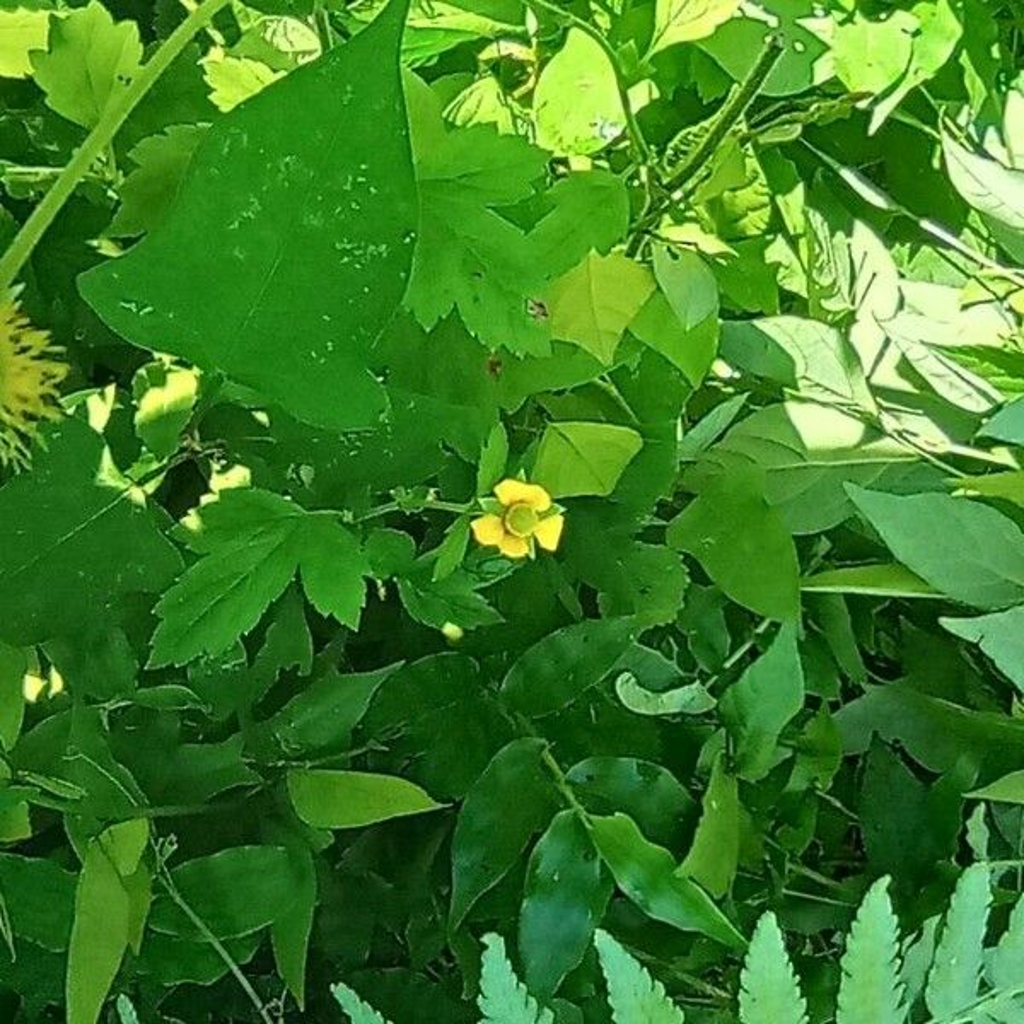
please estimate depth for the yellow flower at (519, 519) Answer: Maybe 45.2 cm.
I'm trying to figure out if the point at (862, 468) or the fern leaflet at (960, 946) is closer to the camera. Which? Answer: The fern leaflet at (960, 946), by the look of it.
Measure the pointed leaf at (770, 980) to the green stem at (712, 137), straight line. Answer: It's about 17.7 cm.
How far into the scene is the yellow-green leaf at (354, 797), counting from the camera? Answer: It's roughly 47.7 cm from the lens.
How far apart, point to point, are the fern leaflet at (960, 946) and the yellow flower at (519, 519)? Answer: Somewhere around 12.4 cm.
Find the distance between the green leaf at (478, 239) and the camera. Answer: About 44.0 cm.
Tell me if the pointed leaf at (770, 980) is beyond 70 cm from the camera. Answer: no
